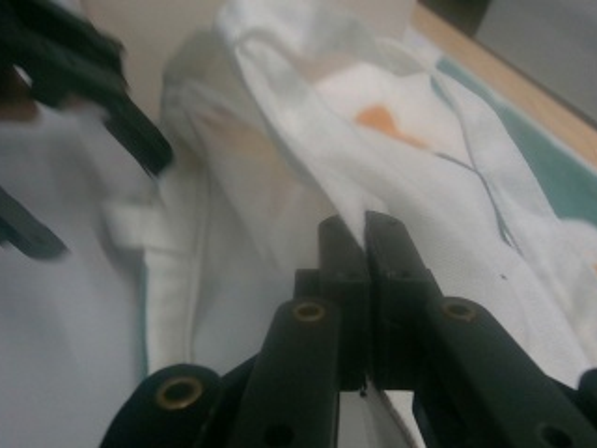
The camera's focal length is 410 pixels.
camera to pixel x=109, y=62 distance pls 22.8 cm
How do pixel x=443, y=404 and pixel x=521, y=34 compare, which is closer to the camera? Pixel x=443, y=404
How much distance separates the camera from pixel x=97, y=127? 32.3 cm
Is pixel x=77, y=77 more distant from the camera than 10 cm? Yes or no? Yes
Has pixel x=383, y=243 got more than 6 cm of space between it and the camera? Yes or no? Yes
